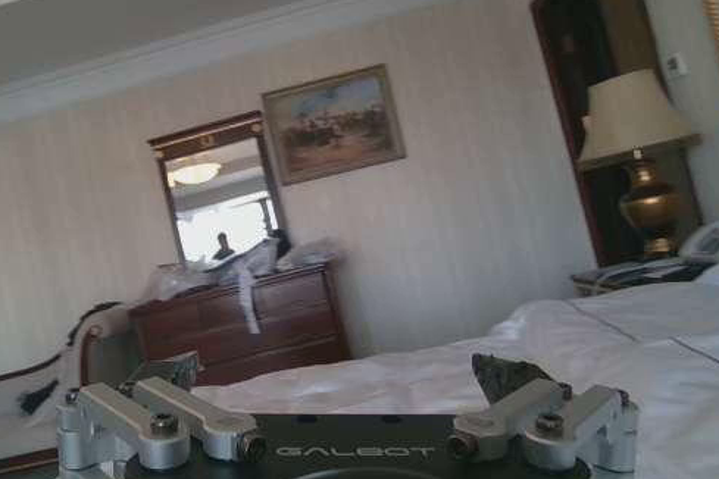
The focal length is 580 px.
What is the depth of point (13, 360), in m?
3.831
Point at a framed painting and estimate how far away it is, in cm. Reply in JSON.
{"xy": [334, 122], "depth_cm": 367.1}
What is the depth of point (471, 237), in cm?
359.4
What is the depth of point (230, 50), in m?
3.741
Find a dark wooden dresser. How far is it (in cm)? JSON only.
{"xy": [241, 319], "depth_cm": 321.6}
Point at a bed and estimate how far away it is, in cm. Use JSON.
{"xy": [682, 346], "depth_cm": 88.9}
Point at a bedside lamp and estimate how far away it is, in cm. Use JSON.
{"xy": [641, 155], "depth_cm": 220.2}
